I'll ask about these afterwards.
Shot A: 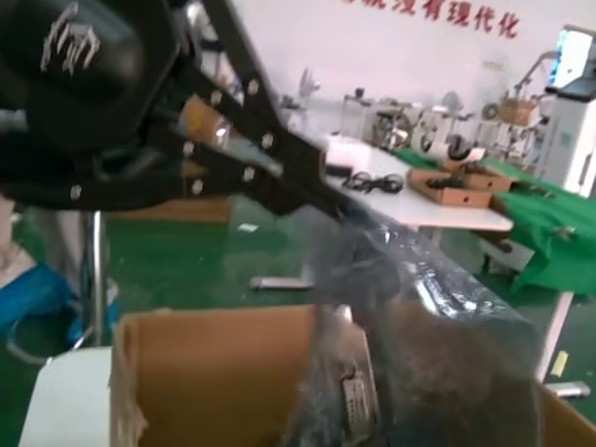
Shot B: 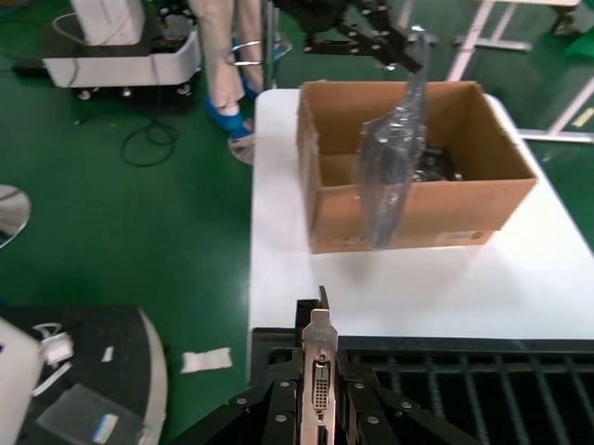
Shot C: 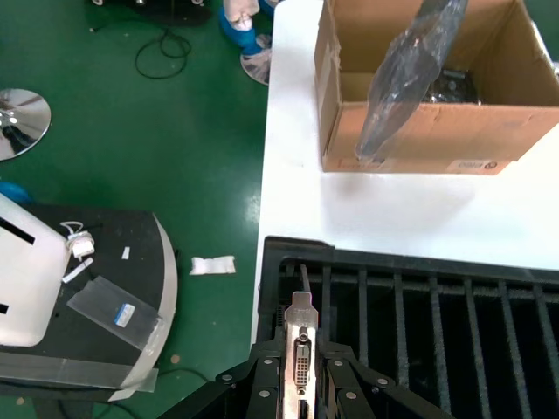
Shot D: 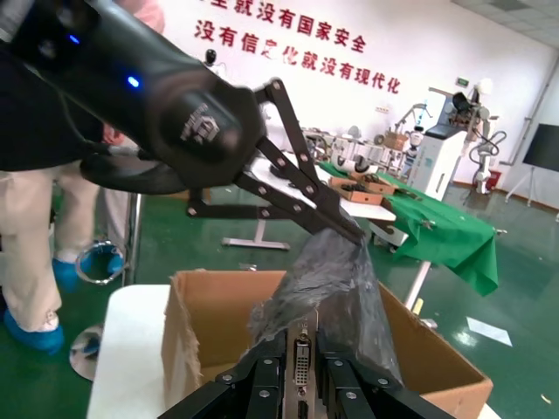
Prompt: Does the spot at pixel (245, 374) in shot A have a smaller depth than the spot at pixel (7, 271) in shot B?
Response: yep

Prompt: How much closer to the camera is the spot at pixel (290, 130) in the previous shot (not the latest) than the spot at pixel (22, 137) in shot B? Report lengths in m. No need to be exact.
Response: 1.1 m

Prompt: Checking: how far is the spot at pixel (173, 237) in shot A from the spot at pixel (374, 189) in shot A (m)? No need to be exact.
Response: 1.7 m

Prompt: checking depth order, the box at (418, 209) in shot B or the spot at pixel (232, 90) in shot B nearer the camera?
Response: the box at (418, 209) in shot B

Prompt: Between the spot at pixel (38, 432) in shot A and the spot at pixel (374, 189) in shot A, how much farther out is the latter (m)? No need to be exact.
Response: 1.2 m

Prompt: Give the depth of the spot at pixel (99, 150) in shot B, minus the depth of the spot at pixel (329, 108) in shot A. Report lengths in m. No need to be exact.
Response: -5.1 m

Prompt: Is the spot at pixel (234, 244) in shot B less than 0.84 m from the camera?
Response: nope

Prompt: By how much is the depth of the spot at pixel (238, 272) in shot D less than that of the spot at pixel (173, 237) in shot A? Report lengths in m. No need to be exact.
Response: 2.6 m

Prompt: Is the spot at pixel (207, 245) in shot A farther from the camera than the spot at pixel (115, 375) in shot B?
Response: yep

